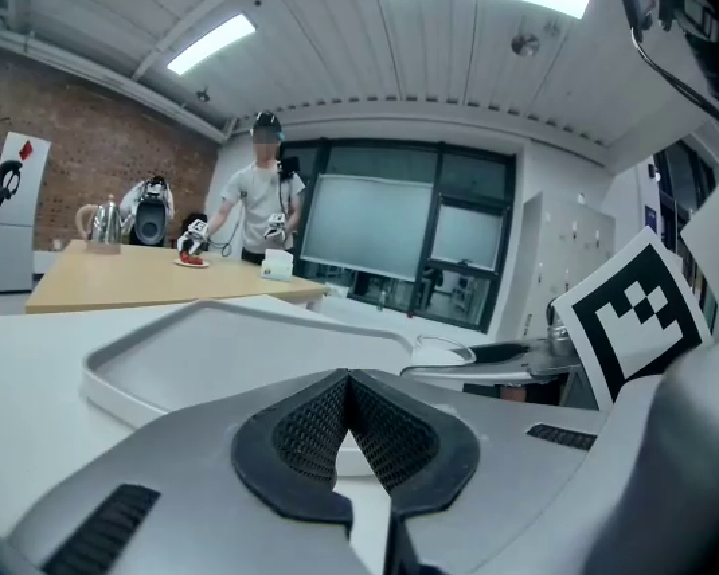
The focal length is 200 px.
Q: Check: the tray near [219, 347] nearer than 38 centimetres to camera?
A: yes
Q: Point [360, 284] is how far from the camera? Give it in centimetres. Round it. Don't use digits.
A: two hundred sixty-four centimetres
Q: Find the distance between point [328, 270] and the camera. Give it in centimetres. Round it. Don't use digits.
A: two hundred seventy-two centimetres
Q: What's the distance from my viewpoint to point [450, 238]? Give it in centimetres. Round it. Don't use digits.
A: two hundred twenty-nine centimetres
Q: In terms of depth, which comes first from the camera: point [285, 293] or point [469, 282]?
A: point [285, 293]
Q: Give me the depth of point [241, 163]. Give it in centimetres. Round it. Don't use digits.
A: two hundred sixty centimetres
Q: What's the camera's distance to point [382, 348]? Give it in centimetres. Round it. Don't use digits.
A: thirty-five centimetres
